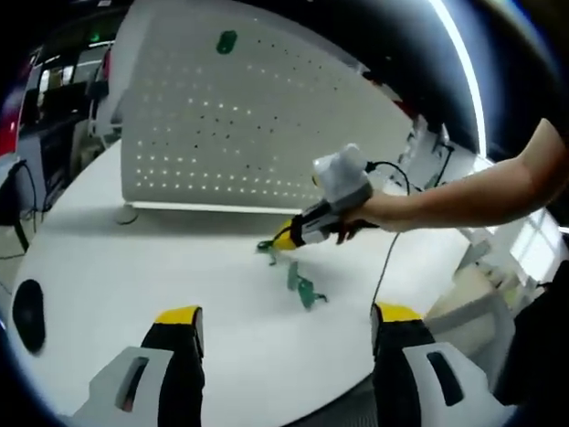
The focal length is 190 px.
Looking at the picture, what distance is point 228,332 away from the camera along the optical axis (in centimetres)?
18.4

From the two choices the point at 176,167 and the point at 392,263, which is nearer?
the point at 176,167

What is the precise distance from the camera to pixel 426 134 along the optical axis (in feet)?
12.51

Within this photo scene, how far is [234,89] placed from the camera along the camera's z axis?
26.6 cm

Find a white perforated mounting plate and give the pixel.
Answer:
(237, 112)

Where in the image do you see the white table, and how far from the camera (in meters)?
[128,267], 0.194 meters

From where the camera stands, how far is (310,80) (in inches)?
11.96

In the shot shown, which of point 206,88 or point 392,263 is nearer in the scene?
point 206,88

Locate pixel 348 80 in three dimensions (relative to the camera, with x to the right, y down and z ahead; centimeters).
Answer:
(13.6, -28.4, 32.9)

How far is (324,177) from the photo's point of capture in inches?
9.47

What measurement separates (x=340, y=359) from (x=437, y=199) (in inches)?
9.60

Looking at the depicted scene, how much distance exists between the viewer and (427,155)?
3798mm

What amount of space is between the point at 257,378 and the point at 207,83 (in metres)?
0.40

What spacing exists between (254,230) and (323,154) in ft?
0.75

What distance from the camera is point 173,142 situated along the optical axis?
27.2 centimetres

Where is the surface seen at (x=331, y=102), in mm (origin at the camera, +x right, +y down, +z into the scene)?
(96, -229, 348)

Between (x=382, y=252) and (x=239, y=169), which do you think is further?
(x=382, y=252)

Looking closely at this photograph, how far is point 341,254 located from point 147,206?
407mm

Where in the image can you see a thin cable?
(388, 258)

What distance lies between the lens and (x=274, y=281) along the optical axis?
276mm
